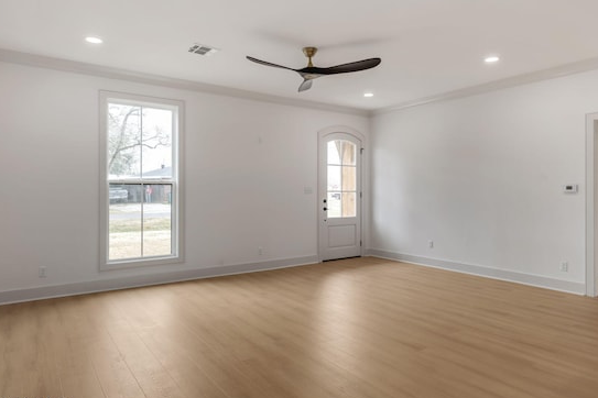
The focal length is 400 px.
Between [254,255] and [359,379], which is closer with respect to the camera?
[359,379]

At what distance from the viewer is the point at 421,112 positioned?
6731 mm

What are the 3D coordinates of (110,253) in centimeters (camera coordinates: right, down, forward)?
(-245, 71, 536)

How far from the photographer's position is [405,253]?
7067 millimetres

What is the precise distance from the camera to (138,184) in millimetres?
5528

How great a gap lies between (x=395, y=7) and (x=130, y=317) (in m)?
3.87

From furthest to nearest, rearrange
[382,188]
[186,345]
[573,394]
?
[382,188] > [186,345] > [573,394]

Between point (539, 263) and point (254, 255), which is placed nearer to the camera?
point (539, 263)

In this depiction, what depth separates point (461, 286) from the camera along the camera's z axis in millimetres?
5214

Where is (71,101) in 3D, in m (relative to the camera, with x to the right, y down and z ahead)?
(-2.77, -1.19, 4.99)

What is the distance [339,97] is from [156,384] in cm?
512

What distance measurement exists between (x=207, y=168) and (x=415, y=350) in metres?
4.01

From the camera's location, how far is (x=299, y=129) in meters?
6.92

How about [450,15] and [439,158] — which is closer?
[450,15]

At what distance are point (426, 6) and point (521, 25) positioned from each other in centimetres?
108

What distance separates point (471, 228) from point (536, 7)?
3504 mm

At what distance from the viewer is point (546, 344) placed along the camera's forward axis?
320 cm

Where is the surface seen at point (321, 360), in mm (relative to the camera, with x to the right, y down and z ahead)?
(170, 1208, 3000)

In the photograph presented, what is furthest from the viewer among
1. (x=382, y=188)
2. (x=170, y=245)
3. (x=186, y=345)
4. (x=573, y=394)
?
(x=382, y=188)

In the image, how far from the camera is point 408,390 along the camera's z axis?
2.51m

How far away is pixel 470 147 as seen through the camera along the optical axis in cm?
598

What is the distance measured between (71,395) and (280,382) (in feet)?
4.26

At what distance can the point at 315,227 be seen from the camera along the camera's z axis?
712 centimetres
